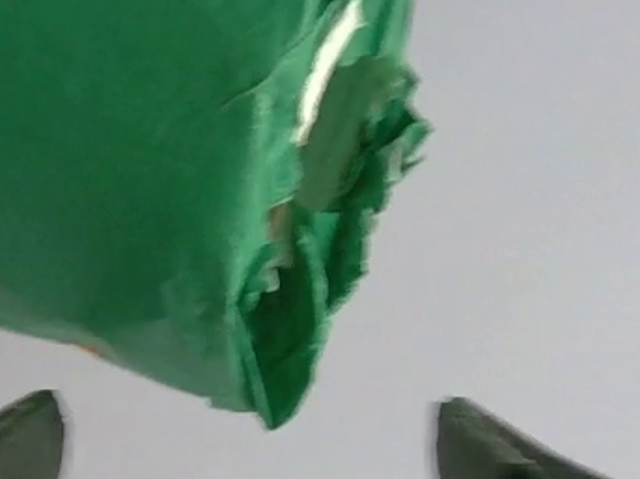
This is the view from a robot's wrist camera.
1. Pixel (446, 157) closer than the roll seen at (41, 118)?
No.
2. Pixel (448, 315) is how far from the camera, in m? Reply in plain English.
The distance between the lens and pixel (448, 315) is 0.440 m.
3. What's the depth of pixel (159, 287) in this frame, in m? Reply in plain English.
The distance between the lens and pixel (159, 287) is 0.133 m.
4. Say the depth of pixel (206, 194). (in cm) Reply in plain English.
Looking through the camera, pixel (206, 194) is about 12.6 cm away.
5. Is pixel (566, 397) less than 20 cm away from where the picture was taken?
No.
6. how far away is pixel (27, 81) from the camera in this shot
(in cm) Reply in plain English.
Pixel (27, 81) has a depth from the camera of 12.4 cm.
